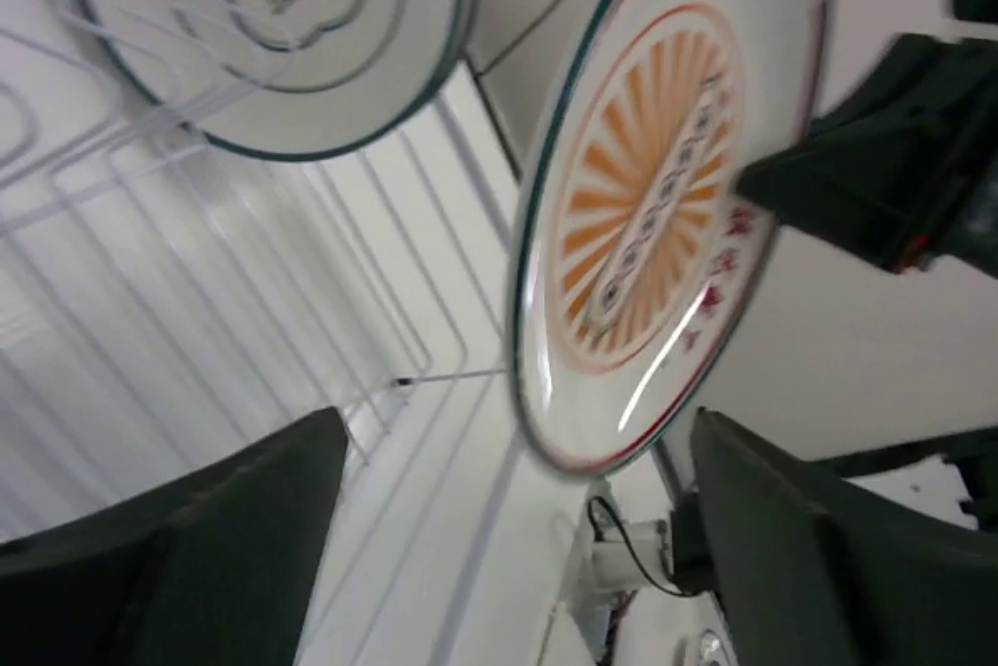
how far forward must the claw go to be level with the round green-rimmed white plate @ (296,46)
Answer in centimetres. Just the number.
24.7

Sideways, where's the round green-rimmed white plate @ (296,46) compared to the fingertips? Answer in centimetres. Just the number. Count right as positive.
-11.7

